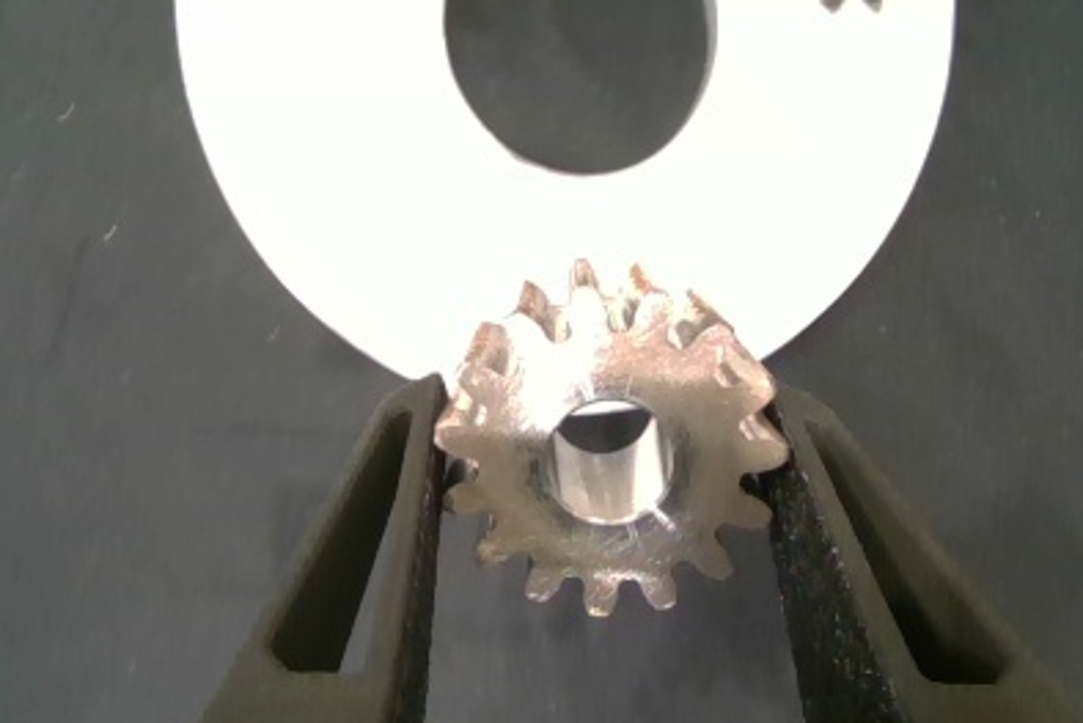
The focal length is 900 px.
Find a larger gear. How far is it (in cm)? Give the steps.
Location: (614, 515)
Endpoints: (459, 377), (768, 516)
Apparent span = √((768 − 459)² + (516 − 377)²) = 339 px
True span ≈ 4.1 cm
Distance = focal length × true span / apparent span = 900 × 4.1 / 339 = 10.9 cm
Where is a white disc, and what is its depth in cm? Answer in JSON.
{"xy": [399, 218], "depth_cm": 16.9}
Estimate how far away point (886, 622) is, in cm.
8.2
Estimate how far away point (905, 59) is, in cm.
17.1
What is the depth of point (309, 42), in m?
0.161
